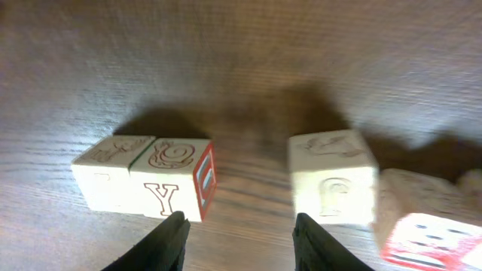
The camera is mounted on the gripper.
Based on this wrist cam shot, is the red-and-white block seen at 427,229 left of where the TCP is now? -> nope
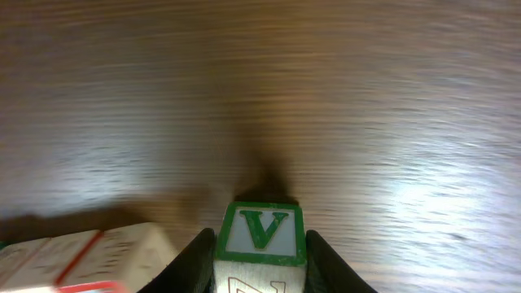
Based on this wrist cam shot, is the red-and-white block seen at 133,252 left of where the TCP is now? -> yep
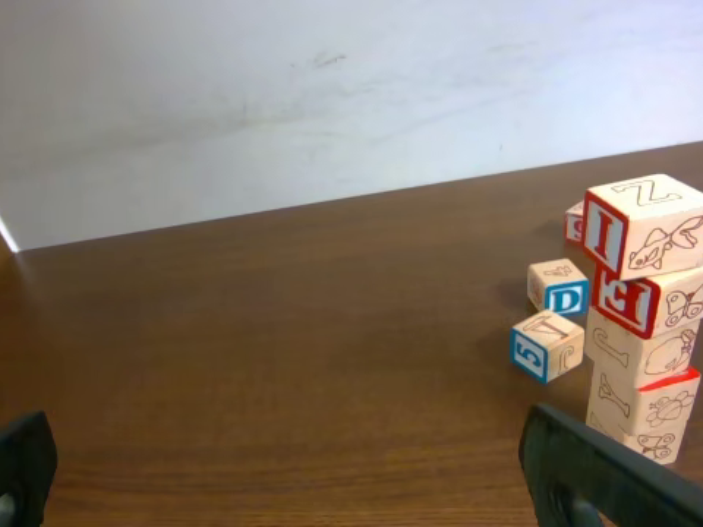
Based on this wrist cam shot, is the pale block seen at 649,212 left of where the TCP is now? -> nope
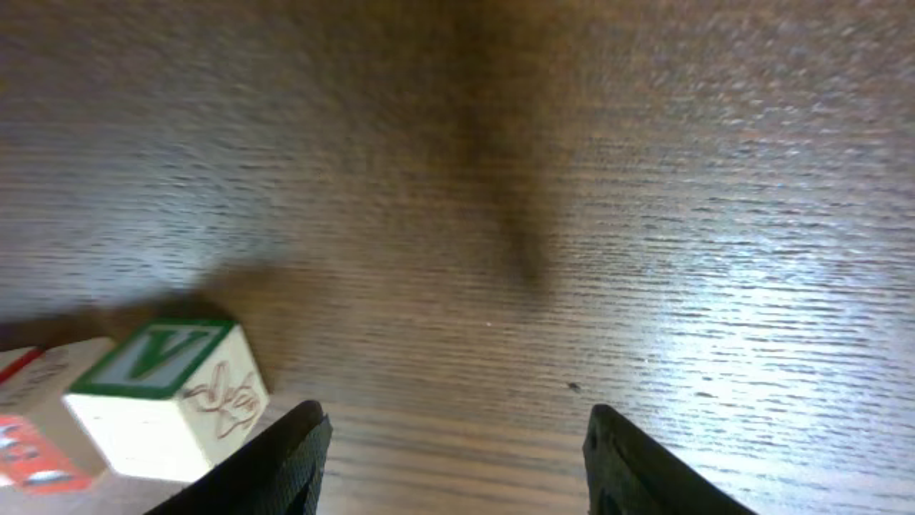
Based on this wrist cam shot, is the pale block seen at 166,402 left of where the TCP is now? -> yep
